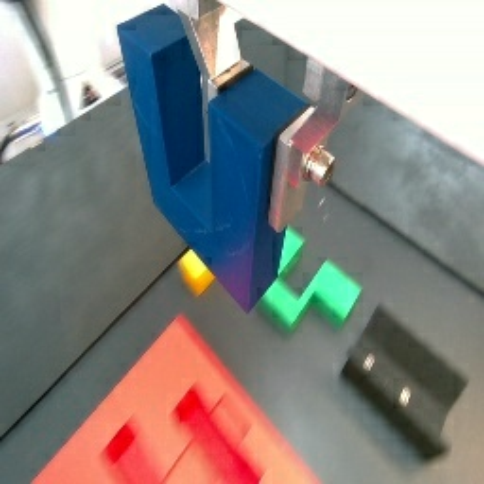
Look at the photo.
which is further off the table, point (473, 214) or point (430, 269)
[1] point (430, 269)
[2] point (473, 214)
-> [2]
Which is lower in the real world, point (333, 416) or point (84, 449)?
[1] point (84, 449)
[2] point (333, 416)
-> [2]
